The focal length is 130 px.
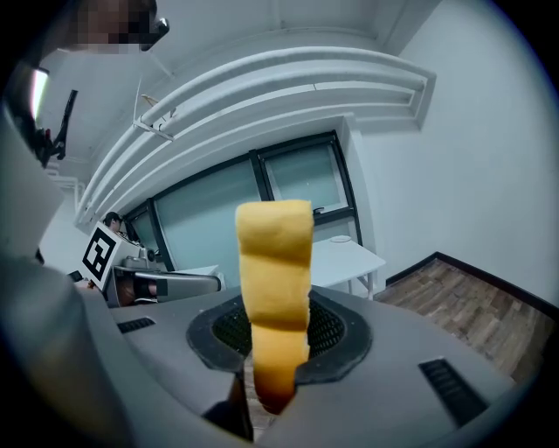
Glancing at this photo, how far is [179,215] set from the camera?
1524mm

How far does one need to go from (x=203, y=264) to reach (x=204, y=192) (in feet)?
3.165

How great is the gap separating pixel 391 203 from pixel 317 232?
2.668 ft

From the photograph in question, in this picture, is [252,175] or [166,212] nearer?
[252,175]

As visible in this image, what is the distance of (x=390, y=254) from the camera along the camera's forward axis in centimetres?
110.2

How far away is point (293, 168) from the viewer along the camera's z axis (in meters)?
1.352

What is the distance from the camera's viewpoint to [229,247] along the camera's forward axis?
5.011 feet

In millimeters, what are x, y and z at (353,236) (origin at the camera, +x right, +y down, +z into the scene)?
(838, 168, 1406)

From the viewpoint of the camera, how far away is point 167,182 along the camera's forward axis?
1.266m

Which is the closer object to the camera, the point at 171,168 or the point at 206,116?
the point at 206,116

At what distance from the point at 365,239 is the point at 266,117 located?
1.516m

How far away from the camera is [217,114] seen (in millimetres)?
875

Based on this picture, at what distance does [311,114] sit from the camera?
37.11 inches

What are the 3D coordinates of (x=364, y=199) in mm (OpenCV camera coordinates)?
(765, -210, 1075)

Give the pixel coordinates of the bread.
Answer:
(273, 281)

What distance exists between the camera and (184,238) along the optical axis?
5.137 feet

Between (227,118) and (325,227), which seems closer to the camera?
(227,118)

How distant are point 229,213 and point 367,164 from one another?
1.485m
